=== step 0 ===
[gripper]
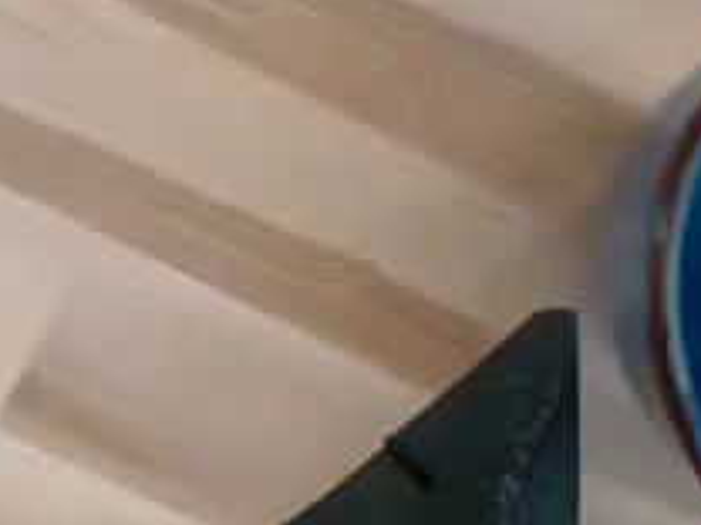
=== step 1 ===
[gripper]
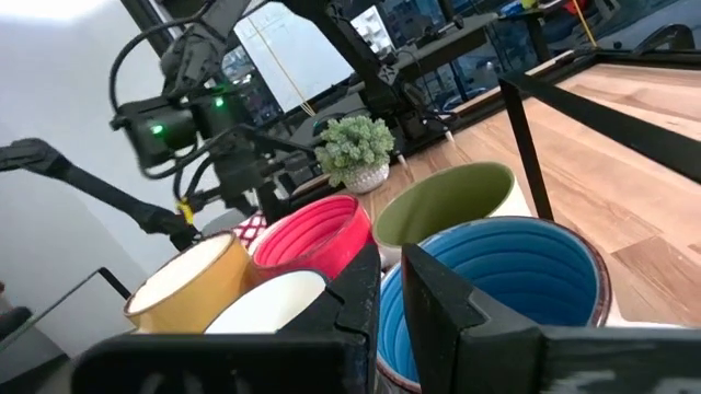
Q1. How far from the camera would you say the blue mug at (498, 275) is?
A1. 15.8 cm

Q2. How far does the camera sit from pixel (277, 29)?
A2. 300.5 cm

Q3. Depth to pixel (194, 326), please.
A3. 23.2 cm

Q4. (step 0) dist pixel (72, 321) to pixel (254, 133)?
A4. 5.2 cm

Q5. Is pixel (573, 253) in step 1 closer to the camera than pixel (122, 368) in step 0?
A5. yes

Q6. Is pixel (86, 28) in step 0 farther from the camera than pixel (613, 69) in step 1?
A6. no

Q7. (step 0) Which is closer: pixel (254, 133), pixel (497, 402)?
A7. pixel (497, 402)

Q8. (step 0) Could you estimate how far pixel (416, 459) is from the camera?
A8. 7.4 cm

